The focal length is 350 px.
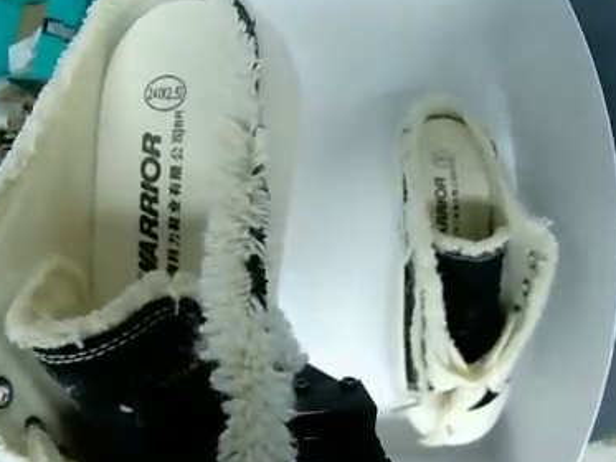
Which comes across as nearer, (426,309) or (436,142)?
(426,309)

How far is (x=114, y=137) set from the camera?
3.88 inches

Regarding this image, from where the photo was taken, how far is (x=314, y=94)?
0.927ft

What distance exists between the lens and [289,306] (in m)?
0.29

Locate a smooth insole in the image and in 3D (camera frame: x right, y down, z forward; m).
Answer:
[147,150], at (-0.051, -0.026, 0.101)

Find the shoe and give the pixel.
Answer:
(47, 299)

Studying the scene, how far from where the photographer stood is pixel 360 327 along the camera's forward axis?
0.913ft

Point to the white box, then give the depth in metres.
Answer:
(542, 116), 0.243 metres

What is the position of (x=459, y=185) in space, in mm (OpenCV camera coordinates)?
(112, -32, 237)

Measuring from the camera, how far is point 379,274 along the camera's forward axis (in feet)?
0.90

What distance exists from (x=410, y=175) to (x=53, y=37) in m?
1.19

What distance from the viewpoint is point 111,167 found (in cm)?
10.0

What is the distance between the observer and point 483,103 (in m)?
0.26

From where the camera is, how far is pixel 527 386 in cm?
24.6

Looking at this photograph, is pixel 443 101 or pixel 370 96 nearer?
pixel 443 101

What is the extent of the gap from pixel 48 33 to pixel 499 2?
1.21 m

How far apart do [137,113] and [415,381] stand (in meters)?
0.24

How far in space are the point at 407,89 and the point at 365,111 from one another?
0.134 ft

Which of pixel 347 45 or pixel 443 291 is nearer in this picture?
pixel 443 291

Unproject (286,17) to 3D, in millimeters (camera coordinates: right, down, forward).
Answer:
(-11, -160, 228)
